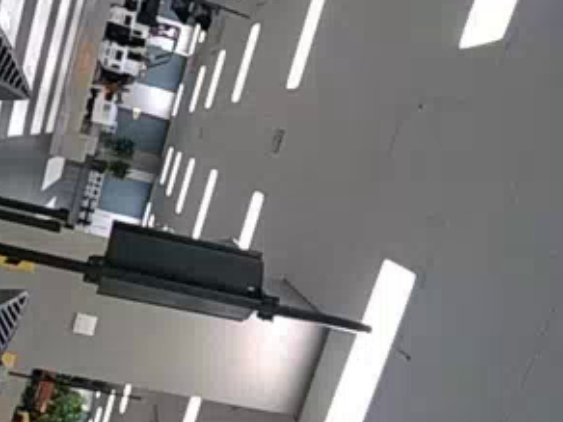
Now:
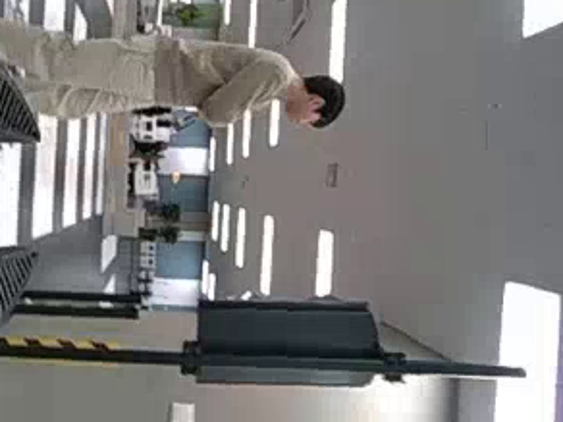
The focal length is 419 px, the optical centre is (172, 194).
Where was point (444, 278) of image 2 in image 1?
[341, 249]
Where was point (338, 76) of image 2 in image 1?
[307, 44]
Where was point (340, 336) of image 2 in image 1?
[229, 275]
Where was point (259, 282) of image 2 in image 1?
[192, 231]
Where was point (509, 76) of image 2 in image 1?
[439, 81]
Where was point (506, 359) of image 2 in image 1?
[365, 321]
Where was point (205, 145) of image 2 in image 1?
[173, 89]
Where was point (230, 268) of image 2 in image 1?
[169, 213]
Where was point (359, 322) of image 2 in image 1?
[249, 267]
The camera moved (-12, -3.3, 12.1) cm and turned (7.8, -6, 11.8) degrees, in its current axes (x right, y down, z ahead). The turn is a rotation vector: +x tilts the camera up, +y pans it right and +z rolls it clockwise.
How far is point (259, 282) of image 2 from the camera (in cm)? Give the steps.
Same point in image 1: (192, 231)
Lens distortion: small
With the camera's turn undone = (192, 231) rotated by (-7.8, 6, -11.8) degrees = (250, 280)
Shift in x = 250 - 259 = -9 px, too small to triangulate
Estimated depth ≈ 643.6 cm
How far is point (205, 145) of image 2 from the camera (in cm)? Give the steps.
Same point in image 1: (173, 89)
Lens distortion: small
With the camera's turn undone = (173, 89) rotated by (-7.8, 6, -11.8) degrees = (201, 145)
Shift in x = 201 - 205 = -4 px, too small to triangulate
Estimated depth ≈ 1017.8 cm
